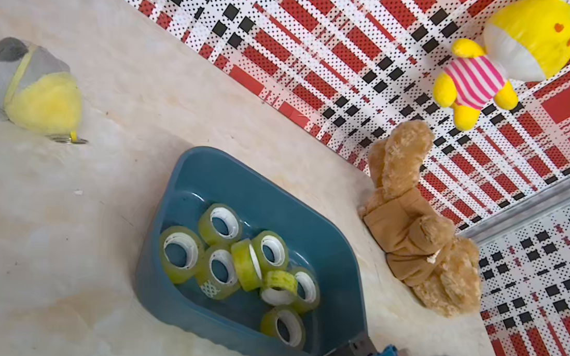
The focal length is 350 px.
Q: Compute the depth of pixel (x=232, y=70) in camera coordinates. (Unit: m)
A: 0.630 m.
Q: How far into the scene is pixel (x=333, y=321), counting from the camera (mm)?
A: 413 mm.
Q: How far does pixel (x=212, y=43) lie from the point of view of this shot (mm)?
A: 596 mm.
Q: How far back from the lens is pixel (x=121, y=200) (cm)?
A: 32.8 cm.
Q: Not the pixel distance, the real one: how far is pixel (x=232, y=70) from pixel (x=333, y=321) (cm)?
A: 43.2 cm.
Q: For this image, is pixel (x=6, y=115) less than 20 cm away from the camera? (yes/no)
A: No.
